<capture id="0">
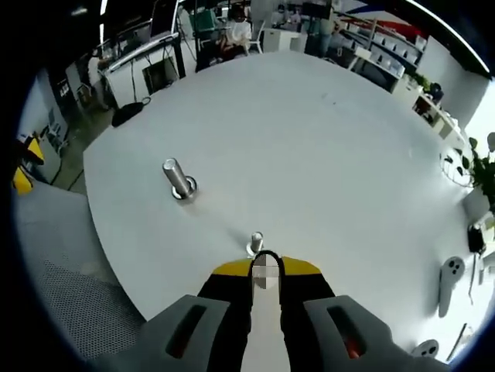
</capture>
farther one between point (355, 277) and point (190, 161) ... point (190, 161)
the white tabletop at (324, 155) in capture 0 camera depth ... 26 centimeters
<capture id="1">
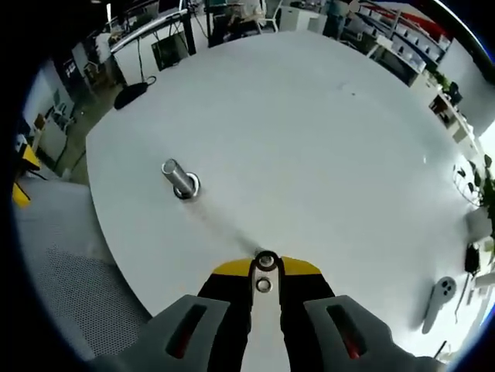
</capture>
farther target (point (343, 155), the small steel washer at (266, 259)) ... point (343, 155)
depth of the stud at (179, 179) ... 16 centimeters
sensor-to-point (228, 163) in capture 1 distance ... 22 centimeters
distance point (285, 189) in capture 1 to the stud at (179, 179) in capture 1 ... 13 centimeters
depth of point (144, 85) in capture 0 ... 127 centimeters
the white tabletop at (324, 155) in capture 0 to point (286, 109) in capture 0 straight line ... 15 centimeters
